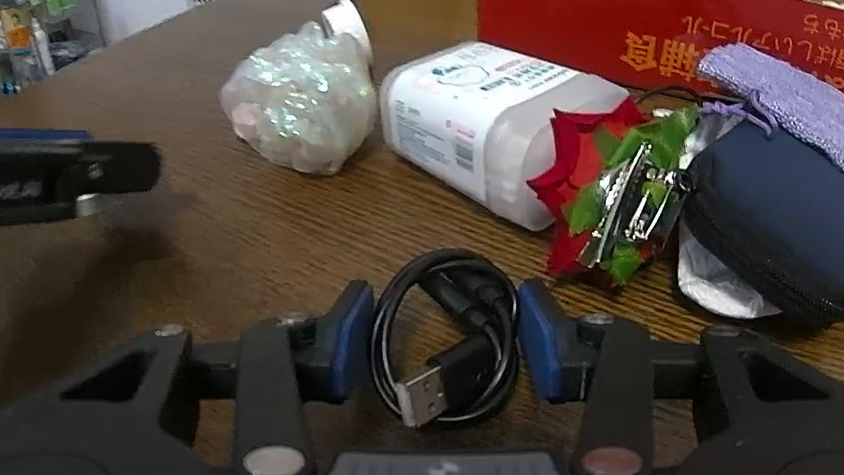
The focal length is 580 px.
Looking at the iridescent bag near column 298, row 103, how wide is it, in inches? about 2.5 in
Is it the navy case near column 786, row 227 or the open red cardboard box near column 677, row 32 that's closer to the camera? the navy case
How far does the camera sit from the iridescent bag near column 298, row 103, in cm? about 22.3 cm
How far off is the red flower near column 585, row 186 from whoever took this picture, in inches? about 6.6 in
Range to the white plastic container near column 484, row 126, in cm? about 19.5 cm
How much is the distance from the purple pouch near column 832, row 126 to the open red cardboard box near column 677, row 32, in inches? about 4.5 in
